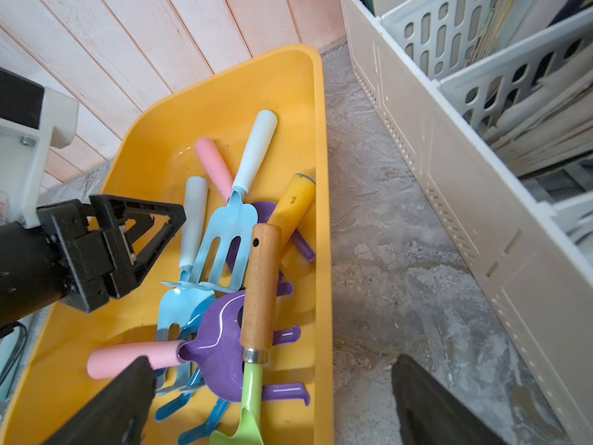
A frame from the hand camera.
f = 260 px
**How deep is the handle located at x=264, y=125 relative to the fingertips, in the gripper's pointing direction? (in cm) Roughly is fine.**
24 cm

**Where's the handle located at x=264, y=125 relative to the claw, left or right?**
Left

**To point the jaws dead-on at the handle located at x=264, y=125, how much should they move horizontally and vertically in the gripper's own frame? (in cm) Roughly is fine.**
Left: 1 cm, up: 5 cm

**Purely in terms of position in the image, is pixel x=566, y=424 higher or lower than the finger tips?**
Lower

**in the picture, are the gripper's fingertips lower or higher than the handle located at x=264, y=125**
Lower

